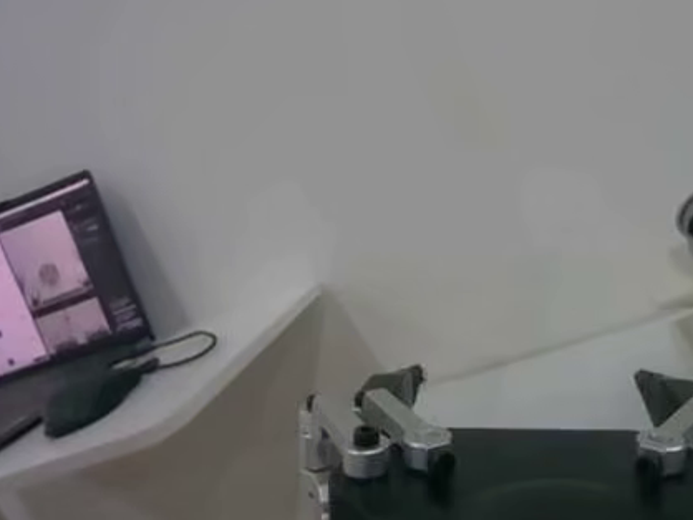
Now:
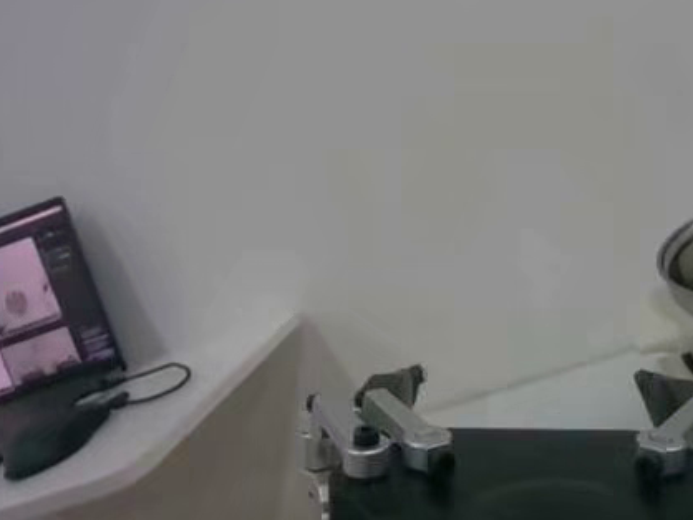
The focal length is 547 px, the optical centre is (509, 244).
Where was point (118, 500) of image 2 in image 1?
[149, 467]
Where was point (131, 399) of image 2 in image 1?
[161, 364]
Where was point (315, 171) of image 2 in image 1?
[334, 142]
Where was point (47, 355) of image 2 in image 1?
[79, 325]
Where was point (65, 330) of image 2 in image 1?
[95, 301]
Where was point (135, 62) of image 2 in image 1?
[155, 35]
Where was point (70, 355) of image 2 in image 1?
[101, 325]
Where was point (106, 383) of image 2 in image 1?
[136, 351]
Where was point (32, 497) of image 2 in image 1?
[72, 451]
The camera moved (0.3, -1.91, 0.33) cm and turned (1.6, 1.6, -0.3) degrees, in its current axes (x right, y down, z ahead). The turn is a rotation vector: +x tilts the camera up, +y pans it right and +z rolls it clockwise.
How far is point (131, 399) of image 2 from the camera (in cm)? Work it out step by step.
Same point in image 1: (161, 364)
Lens distortion: small
Without the rotation = (161, 364) rotated by (-1.6, -1.6, 0.3) degrees = (136, 381)
Parallax in y = 381 − 399 = -18 px
Pixels from centre = 381 − 244 = 137 px
Depth = (focal length × move down − pixels from centre × move ahead) ÷ parallax = (547 × (-1.91) − 137 × 0.33) ÷ (-18) = (-1044.77 − 45.21) ÷ (-18) = -1089.98 ÷ (-18) = 60.6 cm
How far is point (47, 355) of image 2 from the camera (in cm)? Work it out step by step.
Same point in image 1: (79, 325)
Lens distortion: too large to triangulate
Depth ≈ 73.9 cm
